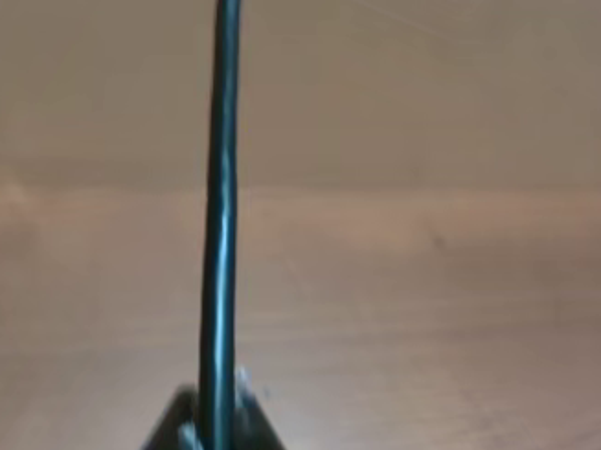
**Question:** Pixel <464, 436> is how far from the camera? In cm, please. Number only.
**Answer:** 45.1

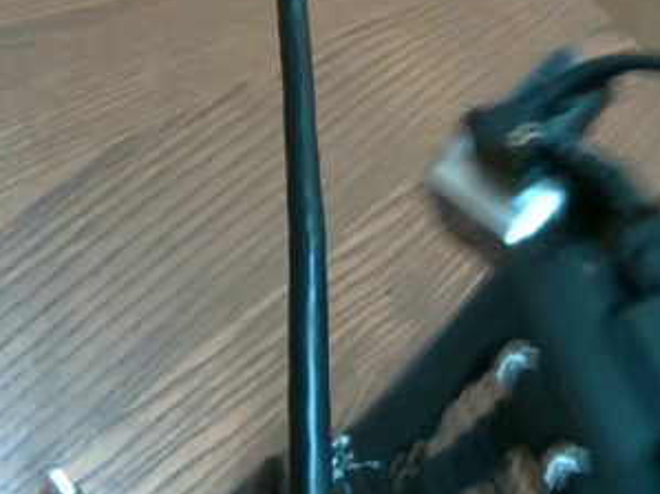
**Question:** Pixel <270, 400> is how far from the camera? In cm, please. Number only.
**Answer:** 36.2

